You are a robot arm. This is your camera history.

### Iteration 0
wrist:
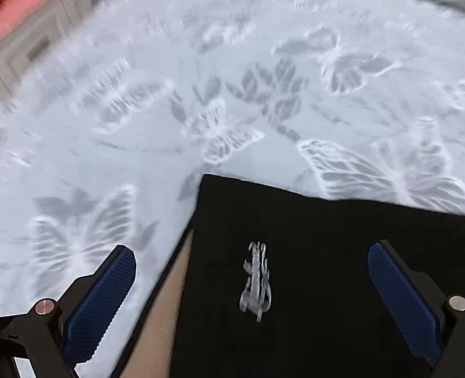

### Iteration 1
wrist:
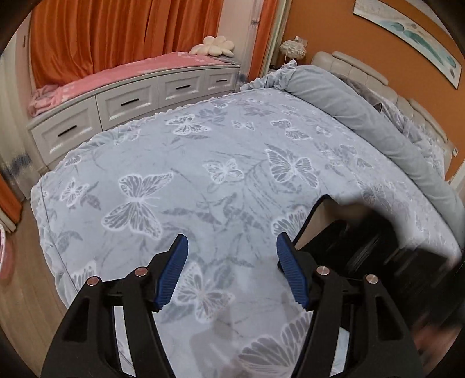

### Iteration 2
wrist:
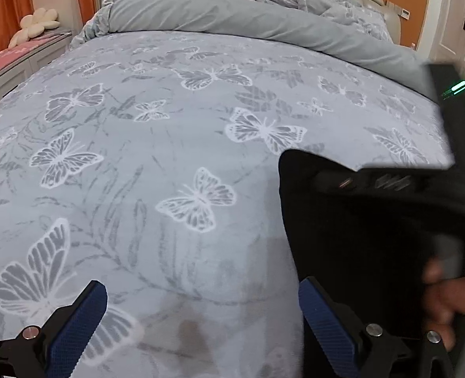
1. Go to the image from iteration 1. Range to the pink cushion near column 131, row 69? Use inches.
40.0 in
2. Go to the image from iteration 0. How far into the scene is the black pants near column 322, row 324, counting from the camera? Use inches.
6.1 in
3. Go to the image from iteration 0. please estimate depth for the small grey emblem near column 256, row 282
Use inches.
6.8 in
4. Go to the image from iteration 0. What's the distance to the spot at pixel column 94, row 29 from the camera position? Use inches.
18.2 in
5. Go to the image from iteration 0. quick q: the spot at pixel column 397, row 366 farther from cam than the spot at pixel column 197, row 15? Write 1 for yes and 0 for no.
0
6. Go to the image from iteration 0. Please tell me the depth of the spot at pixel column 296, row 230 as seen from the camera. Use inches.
7.3 in
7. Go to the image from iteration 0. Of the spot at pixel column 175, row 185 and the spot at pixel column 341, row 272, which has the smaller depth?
the spot at pixel column 341, row 272
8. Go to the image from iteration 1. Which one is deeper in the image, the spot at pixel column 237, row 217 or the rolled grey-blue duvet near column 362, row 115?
the rolled grey-blue duvet near column 362, row 115
